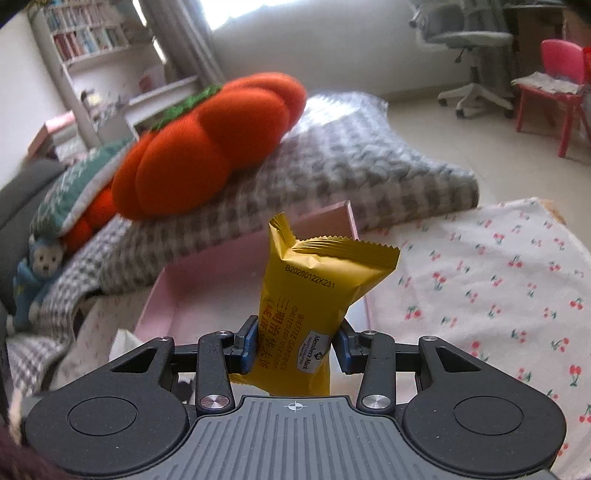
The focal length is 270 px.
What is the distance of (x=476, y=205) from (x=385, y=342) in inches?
11.07

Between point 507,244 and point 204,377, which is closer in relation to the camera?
point 204,377

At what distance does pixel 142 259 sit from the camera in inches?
15.29

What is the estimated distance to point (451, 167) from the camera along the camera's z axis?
283 mm

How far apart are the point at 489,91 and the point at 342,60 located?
1.039 metres

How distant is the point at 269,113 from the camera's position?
1.046ft

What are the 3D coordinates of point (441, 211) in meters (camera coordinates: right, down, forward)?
(0.169, -0.050, 0.285)

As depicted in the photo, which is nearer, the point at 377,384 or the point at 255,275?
the point at 377,384

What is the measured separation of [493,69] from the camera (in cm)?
112.1

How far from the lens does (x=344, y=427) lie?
0.164 feet

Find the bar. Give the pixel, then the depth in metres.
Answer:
(314, 292), 0.107 metres

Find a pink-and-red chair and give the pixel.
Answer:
[563,60]

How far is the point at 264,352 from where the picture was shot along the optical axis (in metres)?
0.120

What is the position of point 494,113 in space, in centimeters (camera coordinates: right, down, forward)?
(115.9, -83.1, 114.5)

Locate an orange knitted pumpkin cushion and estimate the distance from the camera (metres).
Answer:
[207, 144], 0.302 metres

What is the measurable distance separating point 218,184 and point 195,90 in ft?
5.856

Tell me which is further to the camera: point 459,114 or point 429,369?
point 459,114

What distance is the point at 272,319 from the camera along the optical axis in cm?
11.6

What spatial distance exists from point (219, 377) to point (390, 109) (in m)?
1.999

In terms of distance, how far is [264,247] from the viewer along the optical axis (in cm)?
32.3
